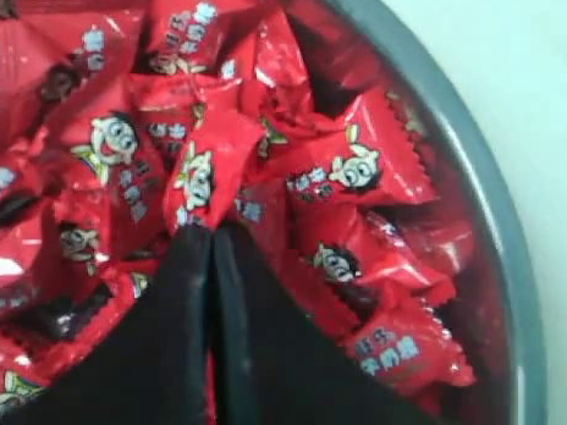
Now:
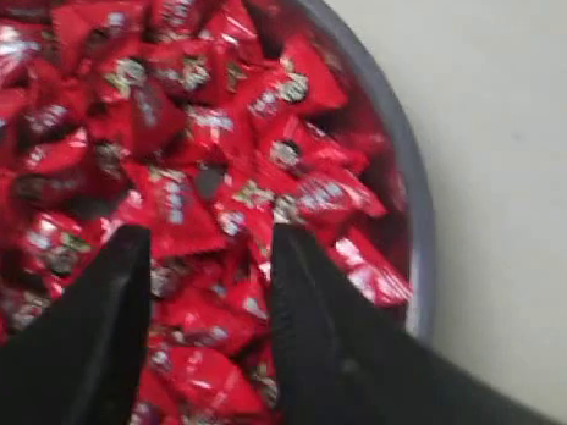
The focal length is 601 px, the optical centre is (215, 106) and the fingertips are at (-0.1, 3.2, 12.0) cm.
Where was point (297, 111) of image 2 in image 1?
[357, 203]
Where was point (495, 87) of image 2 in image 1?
out of view
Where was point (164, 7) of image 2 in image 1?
[169, 24]
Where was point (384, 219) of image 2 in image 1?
[470, 385]
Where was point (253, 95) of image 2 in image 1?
[296, 170]
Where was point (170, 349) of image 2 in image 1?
out of view
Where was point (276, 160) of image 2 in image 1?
[320, 270]
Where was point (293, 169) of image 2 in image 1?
[345, 286]
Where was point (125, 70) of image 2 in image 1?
[103, 136]
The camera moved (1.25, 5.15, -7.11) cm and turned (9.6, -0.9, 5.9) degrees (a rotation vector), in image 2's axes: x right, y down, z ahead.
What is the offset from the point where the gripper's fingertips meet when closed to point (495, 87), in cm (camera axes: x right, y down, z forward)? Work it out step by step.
Same point in image 1: out of view, so can't triangulate
Estimated depth ~ 25.4 cm
Right of the camera = (x - centre x) * depth / focal length = (495 - 215) * 25.4 / 601 = 11.8 cm
Down from the camera = (y - centre y) * depth / focal length = (87 - 106) * 25.4 / 601 = -0.8 cm
Offset = (right, down, depth) - fingertips = (11.8, -0.8, 25.4) - (-0.1, 3.2, 12.0) = (11.9, -4.0, 13.4) cm
Between the fingers? no
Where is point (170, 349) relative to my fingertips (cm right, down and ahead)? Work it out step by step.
Same point in image 1: out of view, so can't triangulate
Estimated depth ~ 19.0 cm
Right of the camera = (x - centre x) * depth / focal length = (170 - 215) * 19.0 / 601 = -1.4 cm
Down from the camera = (y - centre y) * depth / focal length = (349 - 106) * 19.0 / 601 = 7.7 cm
Offset = (right, down, depth) - fingertips = (-1.4, 7.7, 19.0) - (-0.1, 3.2, 12.0) = (-1.3, 4.5, 7.0) cm
Between the fingers? no
